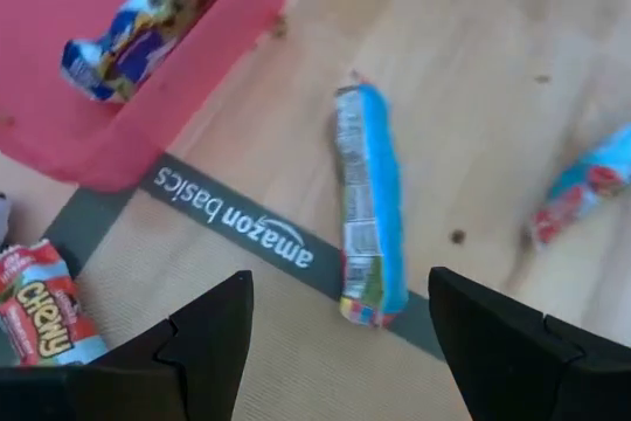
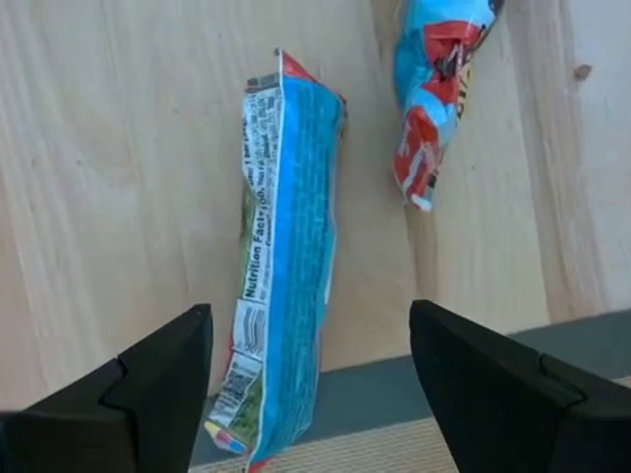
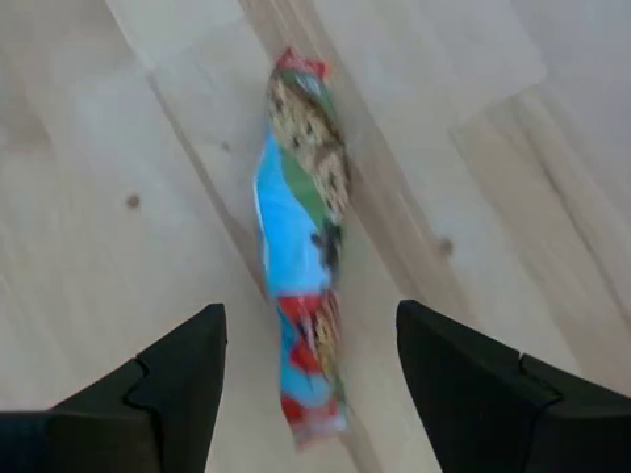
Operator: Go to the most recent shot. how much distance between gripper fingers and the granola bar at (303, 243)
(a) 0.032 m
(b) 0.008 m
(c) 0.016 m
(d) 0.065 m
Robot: a
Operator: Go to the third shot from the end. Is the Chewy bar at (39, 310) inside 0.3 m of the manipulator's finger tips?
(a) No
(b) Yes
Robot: b
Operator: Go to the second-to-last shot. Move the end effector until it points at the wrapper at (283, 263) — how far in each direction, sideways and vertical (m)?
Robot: left: 0.006 m / up: 0.005 m
